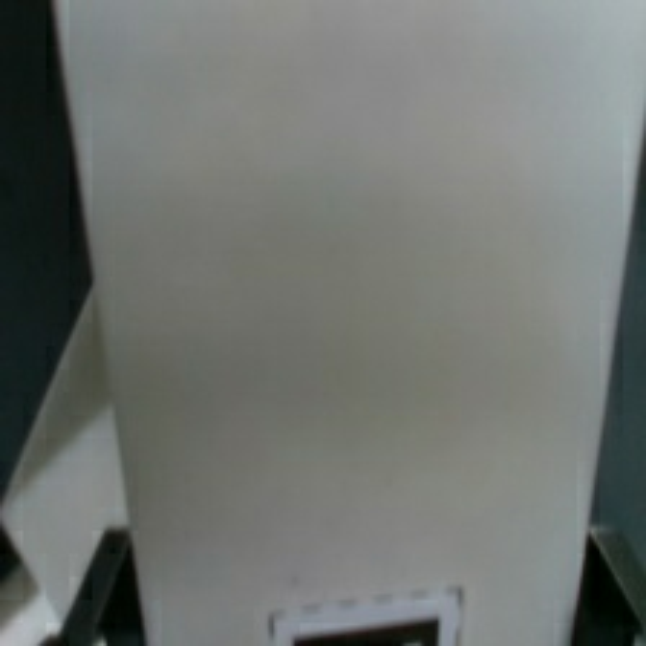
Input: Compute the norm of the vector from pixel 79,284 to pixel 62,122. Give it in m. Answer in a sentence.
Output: The distance separating pixel 79,284 and pixel 62,122 is roughly 0.04 m.
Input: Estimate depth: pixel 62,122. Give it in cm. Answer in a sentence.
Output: From the viewpoint of this photo, pixel 62,122 is 20 cm away.
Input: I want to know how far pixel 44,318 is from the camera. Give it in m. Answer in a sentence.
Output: Relative to the camera, pixel 44,318 sits at a depth of 0.22 m.
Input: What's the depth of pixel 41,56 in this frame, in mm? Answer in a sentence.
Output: Pixel 41,56 lies at roughly 193 mm from the camera.
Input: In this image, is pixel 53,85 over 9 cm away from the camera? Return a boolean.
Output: True
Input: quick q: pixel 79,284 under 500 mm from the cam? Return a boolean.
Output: True
